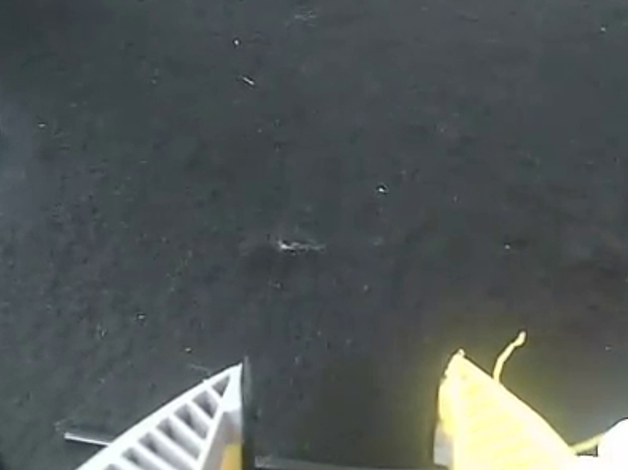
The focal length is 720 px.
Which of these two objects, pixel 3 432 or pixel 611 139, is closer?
pixel 3 432

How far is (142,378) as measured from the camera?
20.4 cm

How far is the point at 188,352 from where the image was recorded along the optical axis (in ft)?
0.685

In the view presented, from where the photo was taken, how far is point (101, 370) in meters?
0.205

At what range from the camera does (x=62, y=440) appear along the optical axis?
0.193 metres

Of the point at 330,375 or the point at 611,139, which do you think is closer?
the point at 330,375

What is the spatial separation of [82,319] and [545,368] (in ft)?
0.449

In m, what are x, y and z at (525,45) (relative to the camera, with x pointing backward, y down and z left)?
(-0.290, -0.075, -0.084)

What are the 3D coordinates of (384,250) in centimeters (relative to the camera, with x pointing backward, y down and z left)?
(-23.2, 0.5, -2.3)

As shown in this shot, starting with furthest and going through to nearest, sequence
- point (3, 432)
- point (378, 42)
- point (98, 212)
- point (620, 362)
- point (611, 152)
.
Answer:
point (378, 42) > point (611, 152) > point (98, 212) > point (620, 362) > point (3, 432)

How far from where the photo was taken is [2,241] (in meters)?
0.227

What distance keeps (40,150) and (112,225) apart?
4.2 centimetres

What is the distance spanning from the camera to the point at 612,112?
0.891ft

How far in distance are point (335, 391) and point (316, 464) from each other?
21 mm

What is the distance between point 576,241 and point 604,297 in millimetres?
21

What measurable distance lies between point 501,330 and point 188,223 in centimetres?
10.3

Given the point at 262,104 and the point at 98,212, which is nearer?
the point at 98,212

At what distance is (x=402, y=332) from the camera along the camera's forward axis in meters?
0.216

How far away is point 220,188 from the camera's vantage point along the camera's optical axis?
0.243 meters

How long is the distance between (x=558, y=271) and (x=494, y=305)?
0.084ft

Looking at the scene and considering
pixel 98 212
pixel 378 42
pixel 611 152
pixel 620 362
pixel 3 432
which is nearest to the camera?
pixel 3 432

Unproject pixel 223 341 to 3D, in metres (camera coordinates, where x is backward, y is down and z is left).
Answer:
(-0.211, 0.031, 0.026)

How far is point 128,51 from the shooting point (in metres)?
0.277
